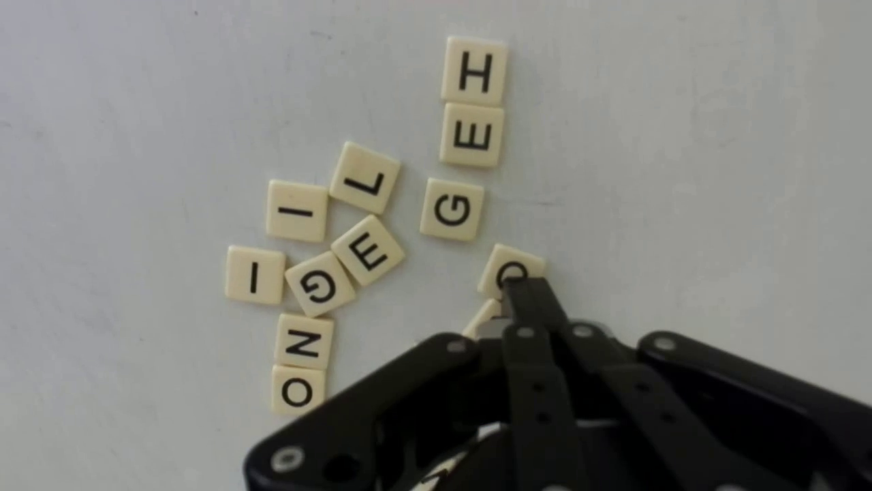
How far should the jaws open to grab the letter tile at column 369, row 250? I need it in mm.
20 millimetres
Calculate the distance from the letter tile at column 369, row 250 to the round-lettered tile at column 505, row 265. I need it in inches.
1.9 inches
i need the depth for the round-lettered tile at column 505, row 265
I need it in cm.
17.6 centimetres
